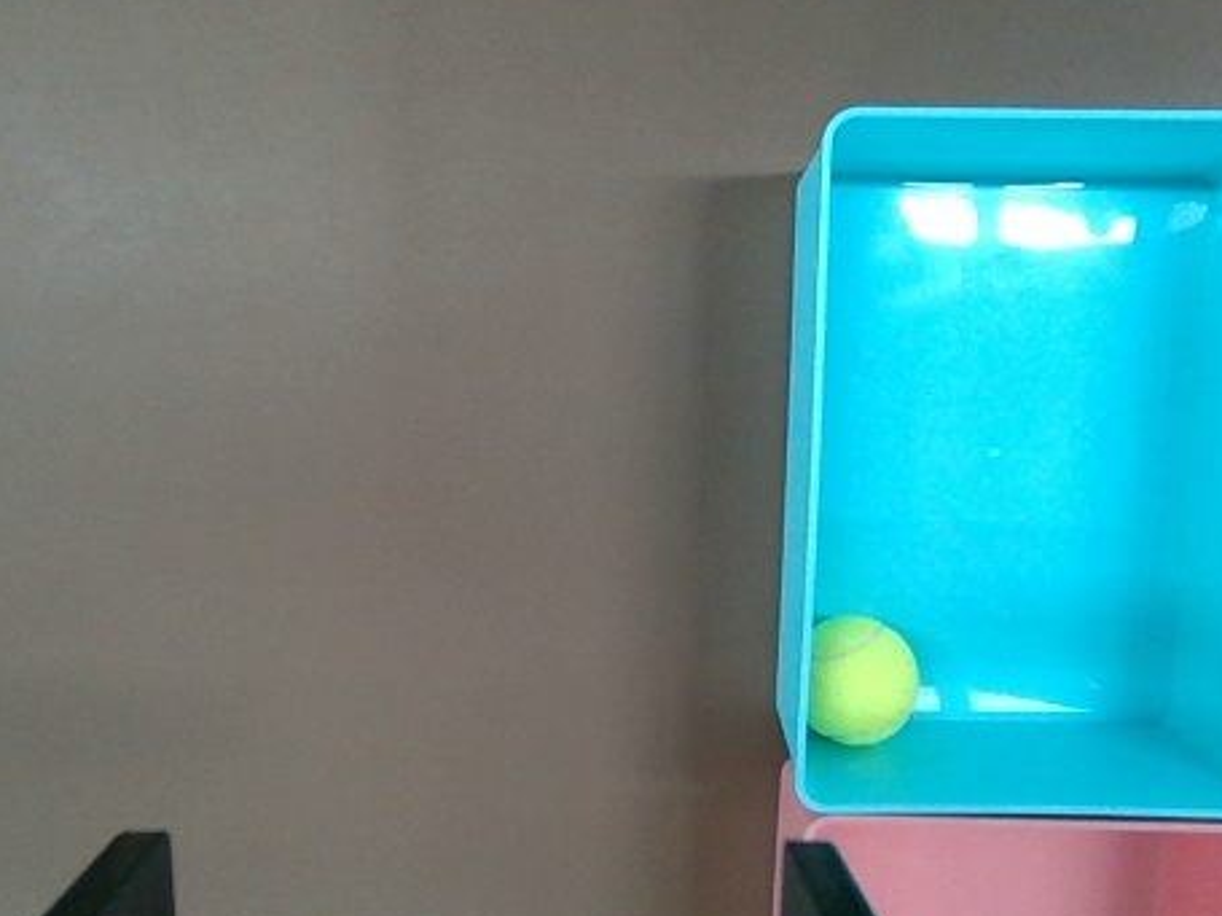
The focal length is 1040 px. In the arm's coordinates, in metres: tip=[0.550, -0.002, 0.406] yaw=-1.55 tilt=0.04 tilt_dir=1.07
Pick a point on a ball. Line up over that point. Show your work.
Ball: at (860, 662)
Spot straight below the gripper: (553, 520)
Gap right in the image ≈ 0.157 m
Gap up in the image ≈ -0.066 m
Image right, in the arm's axes = (cos(yaw), sin(yaw)) = (cos(-1.55), sin(-1.55)) = (0.021, -1.000)
Image up, in the arm's axes = (-sin(yaw), cos(yaw)) = (1.000, 0.021)
Move = gap right × image right + gap up × image up = 0.157 × (0.021, -1.000) + (-0.066) × (1.000, 0.021) = (-0.063, -0.158) m
New position = tip + move = (0.550, -0.002) + (-0.063, -0.158) = (0.487, -0.160) m
Distance to move = √((-0.063)² + (-0.158)²) = 0.170 m
Already lined up (within 0.02 m)? 0.170 ≥ 0.02, so no
